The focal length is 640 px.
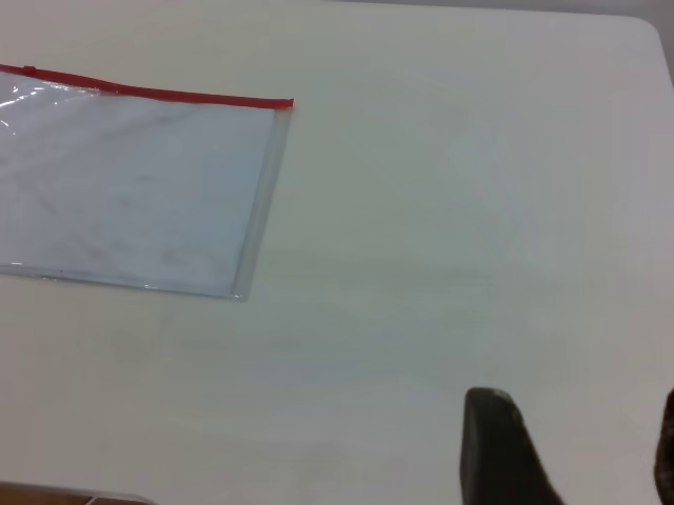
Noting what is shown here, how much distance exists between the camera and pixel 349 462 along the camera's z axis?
46.4 cm

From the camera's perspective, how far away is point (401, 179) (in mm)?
603

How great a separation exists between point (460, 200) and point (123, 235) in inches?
12.05

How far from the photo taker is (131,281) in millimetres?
549

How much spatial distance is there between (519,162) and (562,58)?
6.24 inches

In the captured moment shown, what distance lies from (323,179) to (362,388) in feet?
0.692

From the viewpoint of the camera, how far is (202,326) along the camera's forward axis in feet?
1.722

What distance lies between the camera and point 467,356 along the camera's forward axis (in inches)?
19.85

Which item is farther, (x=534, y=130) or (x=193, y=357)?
(x=534, y=130)

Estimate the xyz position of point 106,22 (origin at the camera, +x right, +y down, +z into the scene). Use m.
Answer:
(-0.256, -0.269, 0.738)

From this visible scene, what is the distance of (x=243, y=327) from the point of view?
52.3 centimetres

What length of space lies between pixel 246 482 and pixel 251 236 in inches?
8.38

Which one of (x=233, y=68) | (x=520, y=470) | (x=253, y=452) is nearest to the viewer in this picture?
(x=520, y=470)

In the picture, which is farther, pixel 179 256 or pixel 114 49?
pixel 114 49

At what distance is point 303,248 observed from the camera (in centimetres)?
56.3

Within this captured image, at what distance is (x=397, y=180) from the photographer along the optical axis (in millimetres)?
602

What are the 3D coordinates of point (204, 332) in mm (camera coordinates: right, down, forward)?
(-103, 61, 522)

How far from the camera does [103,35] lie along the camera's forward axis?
0.726 metres

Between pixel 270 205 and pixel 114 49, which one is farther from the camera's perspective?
pixel 114 49

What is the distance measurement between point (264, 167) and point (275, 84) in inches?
4.51

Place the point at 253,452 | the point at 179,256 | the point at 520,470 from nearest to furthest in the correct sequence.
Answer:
the point at 520,470, the point at 253,452, the point at 179,256

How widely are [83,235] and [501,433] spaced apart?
0.536 m

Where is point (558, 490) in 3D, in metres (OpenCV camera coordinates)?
(0.158, 0.162, 0.449)
